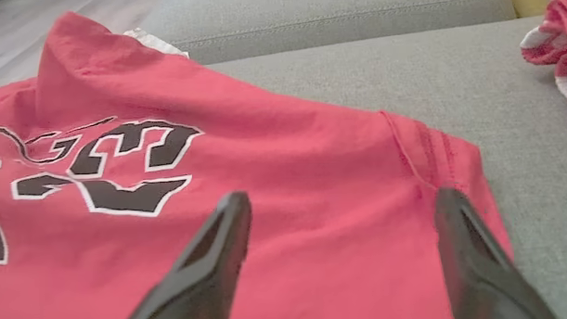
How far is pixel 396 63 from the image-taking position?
1.100 feet

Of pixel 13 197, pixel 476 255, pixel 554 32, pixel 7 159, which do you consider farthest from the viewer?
pixel 7 159

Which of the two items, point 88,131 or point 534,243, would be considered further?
point 88,131

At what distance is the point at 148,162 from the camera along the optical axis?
0.837 ft

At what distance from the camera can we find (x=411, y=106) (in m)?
0.271

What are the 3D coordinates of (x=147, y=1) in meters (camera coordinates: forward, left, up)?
(2.313, 0.654, 0.766)

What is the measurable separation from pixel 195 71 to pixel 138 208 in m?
0.125

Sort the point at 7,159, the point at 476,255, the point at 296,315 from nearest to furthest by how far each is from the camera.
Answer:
the point at 476,255
the point at 296,315
the point at 7,159

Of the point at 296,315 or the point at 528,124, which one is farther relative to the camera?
the point at 528,124

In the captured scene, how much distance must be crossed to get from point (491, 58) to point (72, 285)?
0.945 feet

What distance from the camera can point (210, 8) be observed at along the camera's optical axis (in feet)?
2.158

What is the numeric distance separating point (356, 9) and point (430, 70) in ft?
1.018

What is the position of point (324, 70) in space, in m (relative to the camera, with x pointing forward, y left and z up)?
(0.347, -0.031, 0.067)

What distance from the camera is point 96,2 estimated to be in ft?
8.259

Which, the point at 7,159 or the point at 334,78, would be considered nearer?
the point at 7,159

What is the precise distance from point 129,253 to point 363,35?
0.471 m

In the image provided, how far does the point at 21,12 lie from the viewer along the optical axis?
265.7cm

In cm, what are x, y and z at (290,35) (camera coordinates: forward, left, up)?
(60.4, -1.1, 16.2)

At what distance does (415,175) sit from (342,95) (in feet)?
0.377

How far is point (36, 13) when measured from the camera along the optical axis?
2588mm

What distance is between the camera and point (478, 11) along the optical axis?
578 mm

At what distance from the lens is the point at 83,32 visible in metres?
0.331

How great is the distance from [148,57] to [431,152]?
8.97 inches
